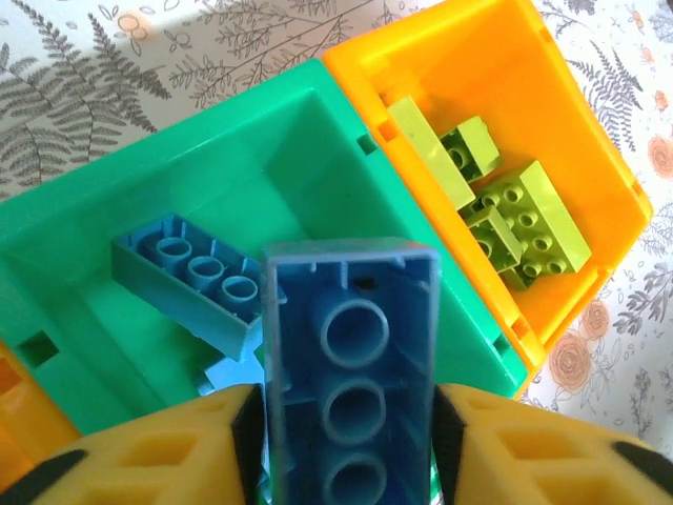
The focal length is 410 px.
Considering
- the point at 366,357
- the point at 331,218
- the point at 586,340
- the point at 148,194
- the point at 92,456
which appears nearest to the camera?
the point at 92,456

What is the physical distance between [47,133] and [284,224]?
10.9 cm

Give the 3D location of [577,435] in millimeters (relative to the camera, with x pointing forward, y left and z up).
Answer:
(66, -39, -30)

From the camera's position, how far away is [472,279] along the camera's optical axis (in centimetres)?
15.1

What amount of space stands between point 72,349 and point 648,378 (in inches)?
14.44

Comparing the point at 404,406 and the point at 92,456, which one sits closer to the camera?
the point at 92,456

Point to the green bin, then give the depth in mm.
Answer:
(273, 147), 174 mm

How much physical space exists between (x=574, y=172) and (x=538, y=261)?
0.171ft

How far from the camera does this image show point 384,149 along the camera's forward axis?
0.475ft

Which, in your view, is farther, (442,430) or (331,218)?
(331,218)

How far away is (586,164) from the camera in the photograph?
0.208 metres

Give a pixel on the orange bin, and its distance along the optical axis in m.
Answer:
(505, 74), 0.210 m

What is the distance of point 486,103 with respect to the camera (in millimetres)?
225

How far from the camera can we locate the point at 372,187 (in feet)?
0.476

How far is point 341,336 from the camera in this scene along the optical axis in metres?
0.092

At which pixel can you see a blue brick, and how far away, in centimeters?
(352, 347), 8.9 centimeters

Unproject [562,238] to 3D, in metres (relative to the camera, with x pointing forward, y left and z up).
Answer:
(0.219, -0.120, 0.008)

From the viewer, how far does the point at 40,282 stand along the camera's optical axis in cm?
11.6

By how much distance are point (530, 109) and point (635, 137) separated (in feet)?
0.670

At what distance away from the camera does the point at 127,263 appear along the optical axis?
152 mm
